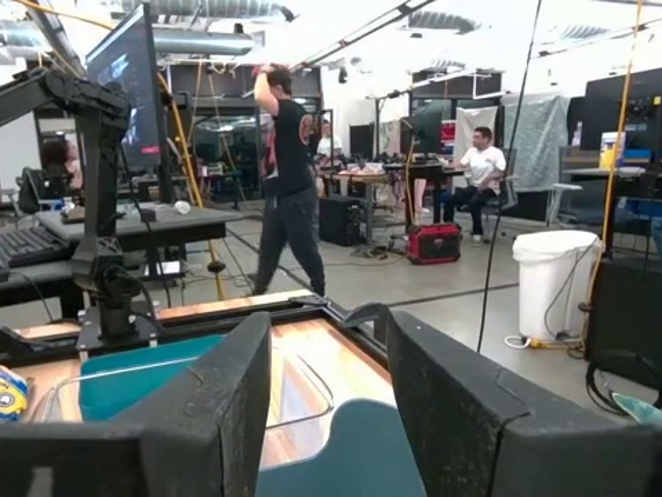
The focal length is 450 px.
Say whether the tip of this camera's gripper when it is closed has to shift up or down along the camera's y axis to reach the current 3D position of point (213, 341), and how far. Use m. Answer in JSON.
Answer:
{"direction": "down", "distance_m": 0.108}

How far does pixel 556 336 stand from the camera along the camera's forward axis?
2.62 m

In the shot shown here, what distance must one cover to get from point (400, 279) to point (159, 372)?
350.4 centimetres

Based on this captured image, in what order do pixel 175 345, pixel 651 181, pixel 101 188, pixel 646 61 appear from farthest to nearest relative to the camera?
pixel 646 61
pixel 651 181
pixel 101 188
pixel 175 345

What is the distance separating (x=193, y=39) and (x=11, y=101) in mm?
5306

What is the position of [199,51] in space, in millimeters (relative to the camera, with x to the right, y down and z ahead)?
(-1608, -2389, 5312)

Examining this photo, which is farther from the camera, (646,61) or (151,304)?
(646,61)

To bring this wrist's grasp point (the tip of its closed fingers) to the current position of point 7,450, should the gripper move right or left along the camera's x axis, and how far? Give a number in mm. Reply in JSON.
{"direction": "left", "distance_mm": 25}

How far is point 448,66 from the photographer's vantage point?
5794mm

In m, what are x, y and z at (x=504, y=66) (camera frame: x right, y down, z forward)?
(2.149, -2.269, 5.798)

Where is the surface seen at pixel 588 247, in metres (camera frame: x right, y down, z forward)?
(1.318, -0.002, 2.420)

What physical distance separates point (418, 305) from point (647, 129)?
167.9 centimetres

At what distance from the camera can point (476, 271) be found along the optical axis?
411.8cm

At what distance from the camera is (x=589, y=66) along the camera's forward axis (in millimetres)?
5447

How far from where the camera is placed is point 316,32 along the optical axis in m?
5.53

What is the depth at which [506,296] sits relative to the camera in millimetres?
3458

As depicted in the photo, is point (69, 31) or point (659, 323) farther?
point (69, 31)

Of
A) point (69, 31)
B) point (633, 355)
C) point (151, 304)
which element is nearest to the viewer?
point (151, 304)

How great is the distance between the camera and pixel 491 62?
5.78 meters

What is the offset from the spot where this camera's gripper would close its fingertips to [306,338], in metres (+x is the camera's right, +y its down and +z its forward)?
(-0.044, 0.137, 0.661)

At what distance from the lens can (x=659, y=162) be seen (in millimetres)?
2533

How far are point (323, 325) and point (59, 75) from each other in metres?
0.58

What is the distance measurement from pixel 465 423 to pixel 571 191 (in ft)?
13.40

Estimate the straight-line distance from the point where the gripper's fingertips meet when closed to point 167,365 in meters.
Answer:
0.46

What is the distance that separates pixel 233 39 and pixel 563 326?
4.78 meters

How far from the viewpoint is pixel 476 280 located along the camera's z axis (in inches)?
151.31

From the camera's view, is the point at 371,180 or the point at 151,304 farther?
the point at 371,180
